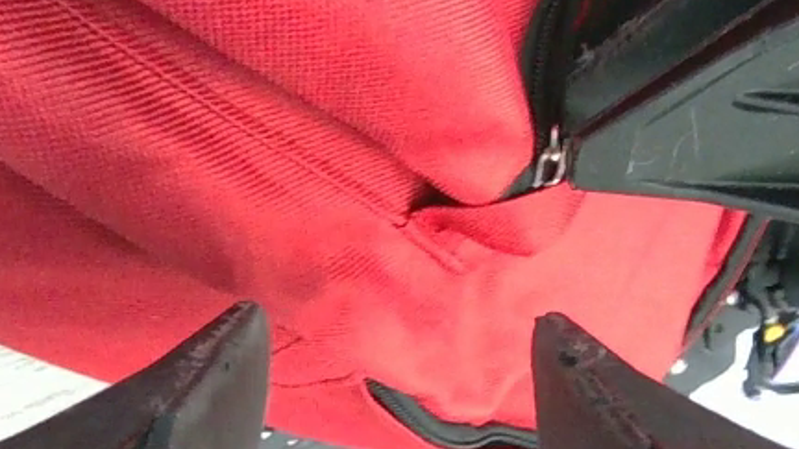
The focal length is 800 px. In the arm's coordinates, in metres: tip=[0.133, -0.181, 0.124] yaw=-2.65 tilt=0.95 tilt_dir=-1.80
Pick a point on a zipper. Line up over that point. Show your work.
Zipper: pixel (457, 436)
Where the gripper would land: (317, 292)
Gap right in the image ≈ 0.053 m
Gap up in the image ≈ -0.054 m
Image right, in the arm's axes = (cos(yaw), sin(yaw)) = (cos(-2.65), sin(-2.65)) = (-0.882, -0.472)
Image up, in the arm's axes = (-sin(yaw), cos(yaw)) = (0.472, -0.882)
Move = gap right · image right + gap up · image up = 0.053 · (-0.882, -0.472) + (-0.054) · (0.472, -0.882) = (-0.072, 0.023) m
New position = tip + move = (0.133, -0.181) + (-0.072, 0.023) = (0.061, -0.158) m
Length of the move = √((-0.072)² + 0.023²) = 0.076 m
Lined up before moving (within 0.02 m)? 0.076 ≥ 0.02, so no
